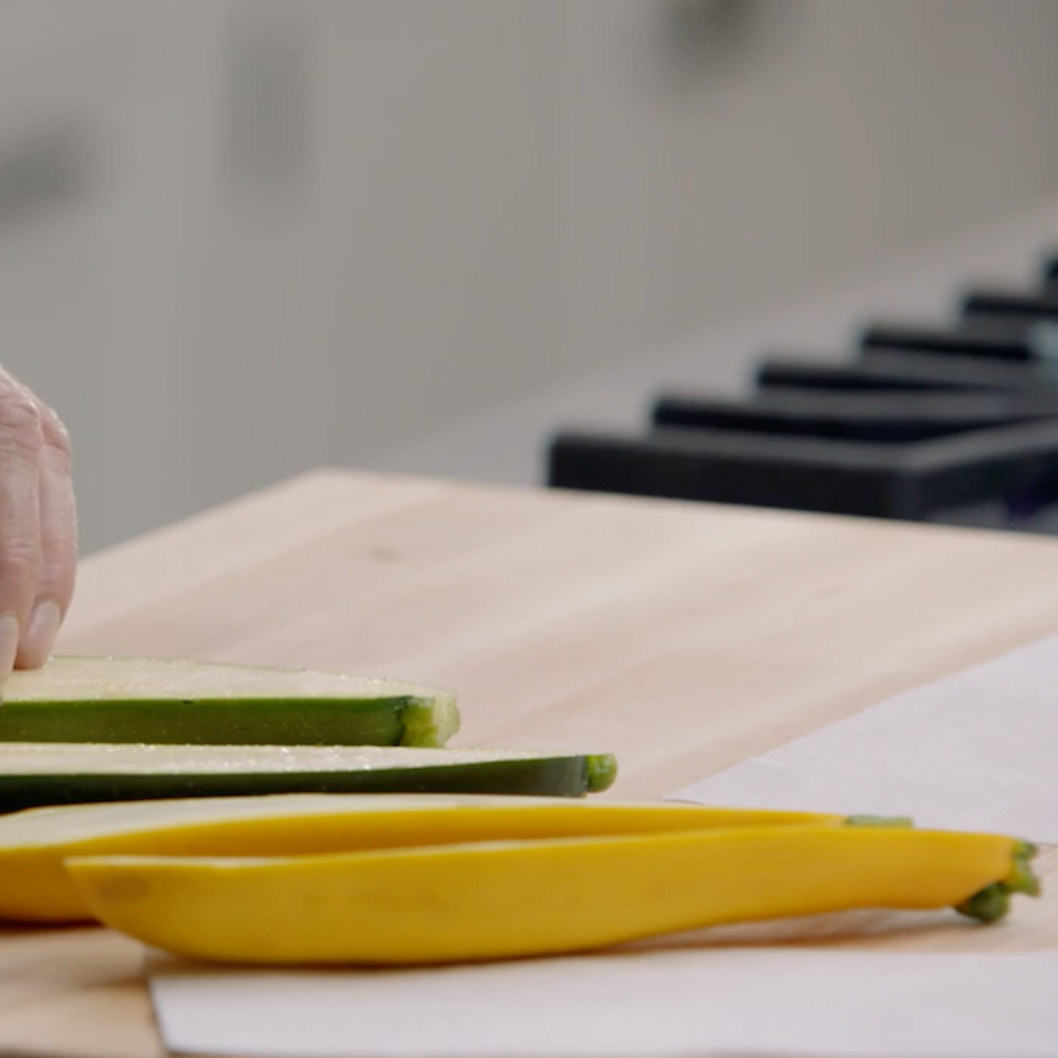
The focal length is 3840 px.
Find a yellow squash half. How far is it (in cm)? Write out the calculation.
Position in the image: (540, 893)
Edges: (96, 915), (1028, 861)
Apparent size = √((1028 - 96)² + (915 - 861)²) = 934 px
True size ≈ 17.5 cm
Depth = focal length · true size / apparent size = 3840 · 17.5 / 934 = 71.9 cm
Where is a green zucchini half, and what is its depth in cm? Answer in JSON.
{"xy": [31, 711], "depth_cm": 83.0}
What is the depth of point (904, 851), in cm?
74.2
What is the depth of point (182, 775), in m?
0.77
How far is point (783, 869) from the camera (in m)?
0.74
